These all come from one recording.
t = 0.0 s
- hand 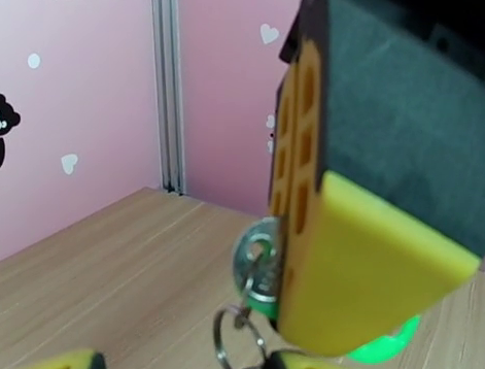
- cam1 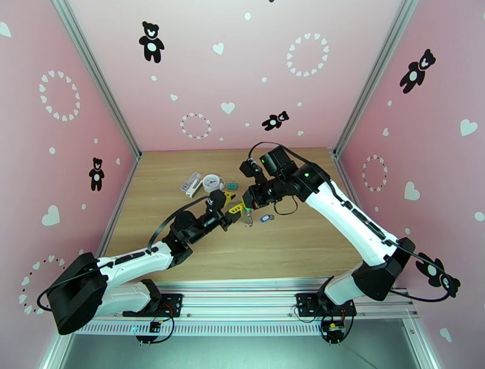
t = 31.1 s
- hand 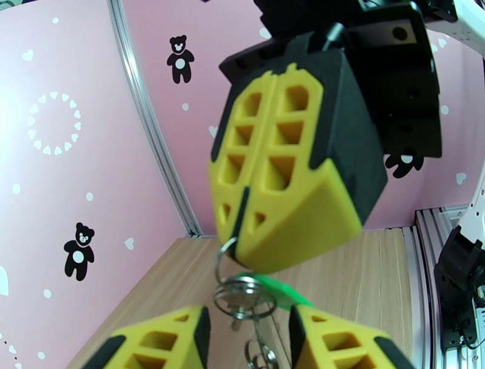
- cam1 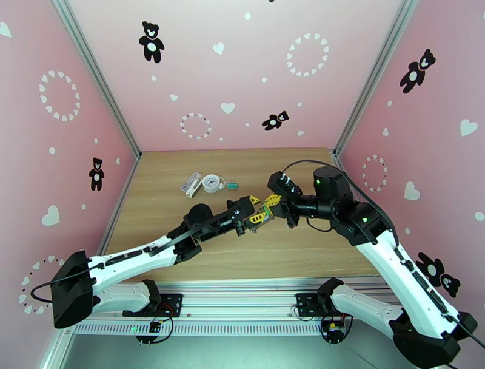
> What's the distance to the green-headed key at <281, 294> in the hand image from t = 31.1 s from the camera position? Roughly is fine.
8cm
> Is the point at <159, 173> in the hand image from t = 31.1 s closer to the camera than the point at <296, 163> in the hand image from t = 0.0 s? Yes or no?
no
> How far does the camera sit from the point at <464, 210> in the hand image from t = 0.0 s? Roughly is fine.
7cm
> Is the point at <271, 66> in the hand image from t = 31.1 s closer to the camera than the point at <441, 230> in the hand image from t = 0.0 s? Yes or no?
no
